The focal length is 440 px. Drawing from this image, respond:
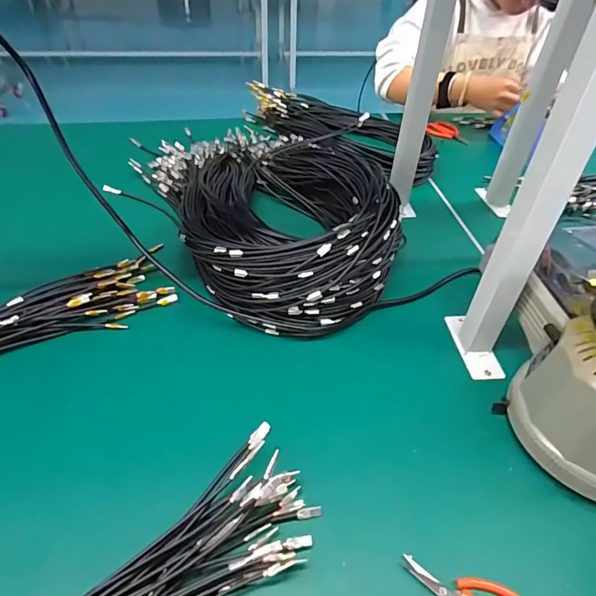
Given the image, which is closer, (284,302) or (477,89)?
(284,302)

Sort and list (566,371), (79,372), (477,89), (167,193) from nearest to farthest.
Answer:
1. (566,371)
2. (79,372)
3. (167,193)
4. (477,89)

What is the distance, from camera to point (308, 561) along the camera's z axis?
1.162 feet

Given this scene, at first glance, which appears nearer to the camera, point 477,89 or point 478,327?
point 478,327

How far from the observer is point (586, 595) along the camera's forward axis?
1.136 feet

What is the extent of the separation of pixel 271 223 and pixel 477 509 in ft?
1.85

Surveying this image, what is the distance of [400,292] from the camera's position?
66.5 cm

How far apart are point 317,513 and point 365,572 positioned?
0.06 m

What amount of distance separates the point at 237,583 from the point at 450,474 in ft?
0.71

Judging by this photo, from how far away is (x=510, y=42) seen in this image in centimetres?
109.4

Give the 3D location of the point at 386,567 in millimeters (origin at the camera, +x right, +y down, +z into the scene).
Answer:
(71, 216, 352)

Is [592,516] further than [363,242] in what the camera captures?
No

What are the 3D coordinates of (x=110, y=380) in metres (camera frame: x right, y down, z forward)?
(-0.219, 0.097, 0.513)

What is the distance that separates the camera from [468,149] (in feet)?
3.31

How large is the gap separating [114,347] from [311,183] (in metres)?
0.42

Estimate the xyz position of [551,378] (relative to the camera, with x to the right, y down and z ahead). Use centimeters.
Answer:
(22.9, 7.3, 39.7)

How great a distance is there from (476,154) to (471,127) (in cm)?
13.5

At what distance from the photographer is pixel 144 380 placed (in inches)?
20.81

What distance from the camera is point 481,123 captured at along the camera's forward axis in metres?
1.09

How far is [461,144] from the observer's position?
3.326ft

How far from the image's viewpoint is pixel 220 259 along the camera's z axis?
0.53 metres

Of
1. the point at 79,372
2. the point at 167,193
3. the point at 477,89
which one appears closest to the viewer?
the point at 79,372

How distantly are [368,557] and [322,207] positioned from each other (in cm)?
52.6
